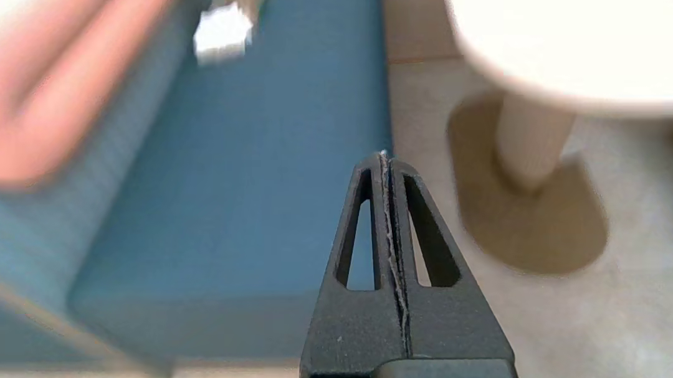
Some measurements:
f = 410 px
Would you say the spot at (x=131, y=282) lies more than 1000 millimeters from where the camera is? no
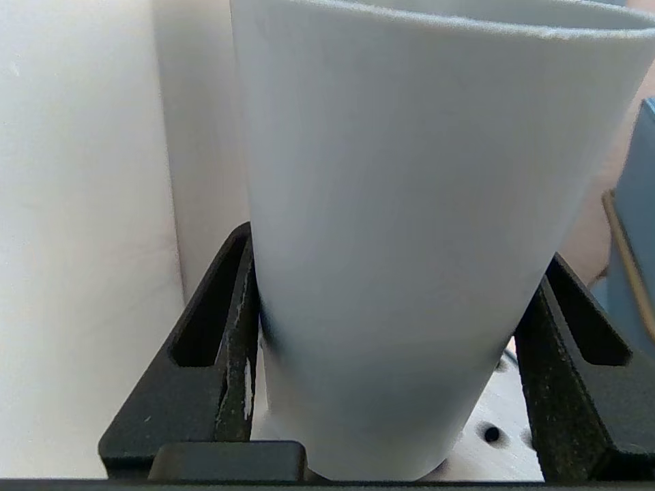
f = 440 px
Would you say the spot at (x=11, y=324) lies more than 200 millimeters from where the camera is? no
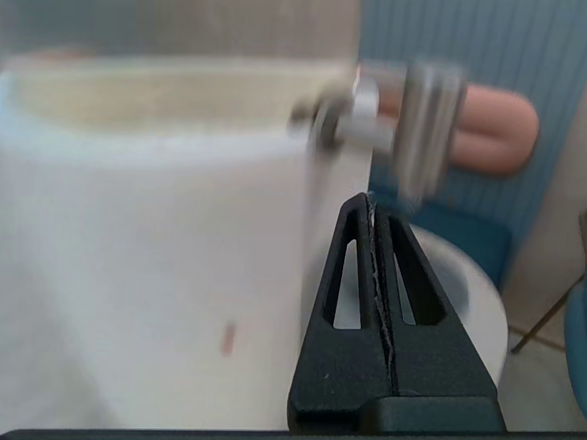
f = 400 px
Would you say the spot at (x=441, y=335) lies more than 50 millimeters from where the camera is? yes
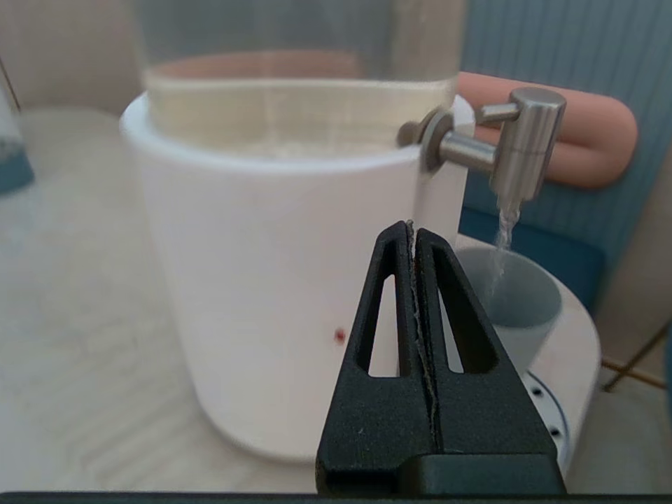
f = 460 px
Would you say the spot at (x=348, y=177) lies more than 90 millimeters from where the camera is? yes
